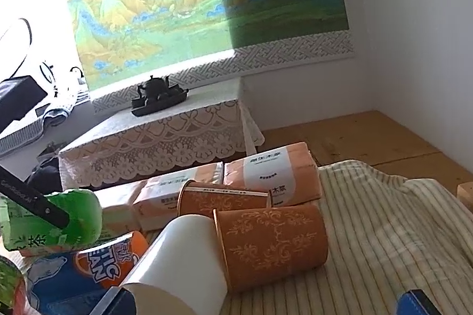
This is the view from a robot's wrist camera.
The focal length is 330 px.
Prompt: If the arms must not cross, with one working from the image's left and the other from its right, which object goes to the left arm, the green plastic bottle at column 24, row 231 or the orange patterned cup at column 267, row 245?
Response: The green plastic bottle

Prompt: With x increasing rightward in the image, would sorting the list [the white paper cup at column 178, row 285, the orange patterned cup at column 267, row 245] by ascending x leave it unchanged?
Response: Yes

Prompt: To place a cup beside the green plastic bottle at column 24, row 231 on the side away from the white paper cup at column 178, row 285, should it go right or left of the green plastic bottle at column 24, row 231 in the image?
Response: Left

